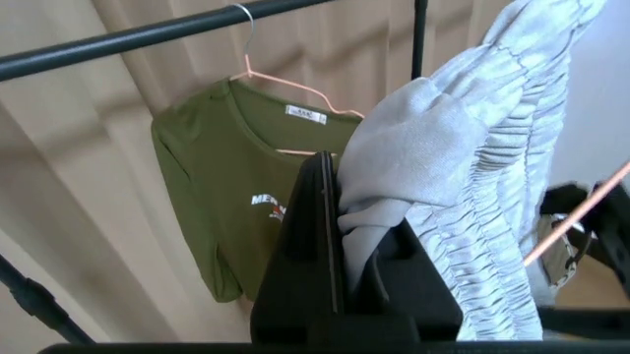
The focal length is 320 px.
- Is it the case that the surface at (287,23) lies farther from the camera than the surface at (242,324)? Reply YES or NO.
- NO.
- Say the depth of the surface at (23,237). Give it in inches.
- 21.5 inches.
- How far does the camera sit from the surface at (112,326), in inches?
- 29.6 inches.
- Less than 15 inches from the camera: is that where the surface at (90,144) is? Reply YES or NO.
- NO.
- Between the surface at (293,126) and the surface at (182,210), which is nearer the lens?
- The surface at (293,126).
